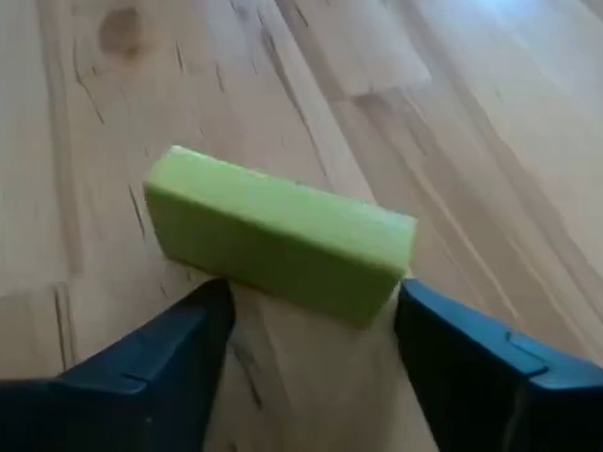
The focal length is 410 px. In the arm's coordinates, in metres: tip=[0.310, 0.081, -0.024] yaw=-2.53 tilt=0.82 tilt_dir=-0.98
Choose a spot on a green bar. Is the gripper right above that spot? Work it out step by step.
Green bar: pixel (280, 236)
Spot straight below the gripper: (314, 296)
Offset right in the picture ~ -0.010 m
Offset up in the picture ~ 0.001 m
Picture right, in the arm's axes = (cos(yaw), sin(yaw)) = (cos(-2.53), sin(-2.53)) = (-0.819, -0.574)
Picture up, in the arm's axes = (-sin(yaw), cos(yaw)) = (0.574, -0.819)
Move = offset right * picture right + offset up * picture up = -0.010 * (-0.819, -0.574) + 0.001 * (0.574, -0.819) = (0.009, 0.005) m
Target = tip + move = (0.310, 0.081) + (0.009, 0.005) = (0.319, 0.086) m
Length of the move = sqrt(0.009**2 + 0.005**2) = 0.010 m
Lined up (within 0.02 m)? 0.010 < 0.02, so yes
